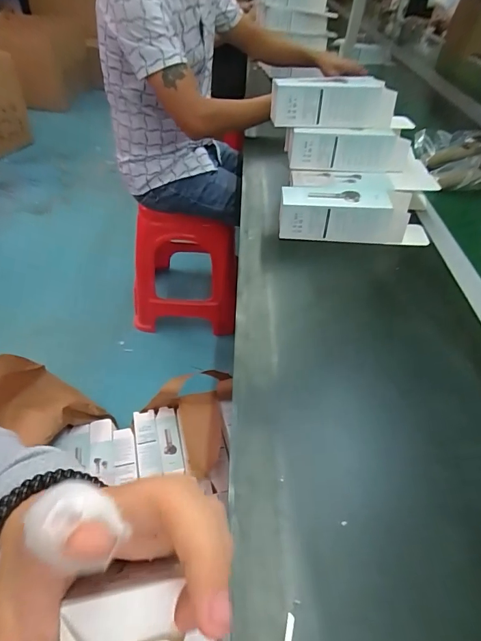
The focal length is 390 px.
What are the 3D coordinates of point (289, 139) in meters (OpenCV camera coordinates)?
(0.082, -0.304, 0.655)

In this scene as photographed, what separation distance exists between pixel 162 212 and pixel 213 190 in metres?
0.19

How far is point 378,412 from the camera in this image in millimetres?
389

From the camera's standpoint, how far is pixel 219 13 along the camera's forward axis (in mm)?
1027

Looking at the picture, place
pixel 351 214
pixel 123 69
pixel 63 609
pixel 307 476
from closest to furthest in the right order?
pixel 63 609, pixel 307 476, pixel 351 214, pixel 123 69

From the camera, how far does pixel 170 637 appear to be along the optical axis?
0.15 m

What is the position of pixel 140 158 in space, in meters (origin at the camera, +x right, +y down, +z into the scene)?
(-0.276, -0.447, 1.075)

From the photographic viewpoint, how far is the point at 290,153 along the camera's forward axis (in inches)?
25.48

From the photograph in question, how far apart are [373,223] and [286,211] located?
135 mm

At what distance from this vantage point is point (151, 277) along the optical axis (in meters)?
1.36

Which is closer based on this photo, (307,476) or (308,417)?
(307,476)

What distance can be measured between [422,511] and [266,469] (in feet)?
0.43

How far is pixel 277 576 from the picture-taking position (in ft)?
0.94

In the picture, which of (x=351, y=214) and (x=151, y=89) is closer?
(x=351, y=214)

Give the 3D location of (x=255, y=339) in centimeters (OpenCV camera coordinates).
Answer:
(1.8, 2.2, 46.4)

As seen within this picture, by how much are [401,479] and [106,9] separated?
106.1 cm

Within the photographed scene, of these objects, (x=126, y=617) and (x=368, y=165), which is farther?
(x=368, y=165)

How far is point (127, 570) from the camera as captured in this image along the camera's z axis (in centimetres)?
16.1

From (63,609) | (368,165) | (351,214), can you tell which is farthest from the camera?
(368,165)

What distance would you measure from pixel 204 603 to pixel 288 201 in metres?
0.55

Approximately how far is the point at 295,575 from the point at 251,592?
0.113ft

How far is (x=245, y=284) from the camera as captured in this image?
0.53 m

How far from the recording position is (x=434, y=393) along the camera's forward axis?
16.23 inches
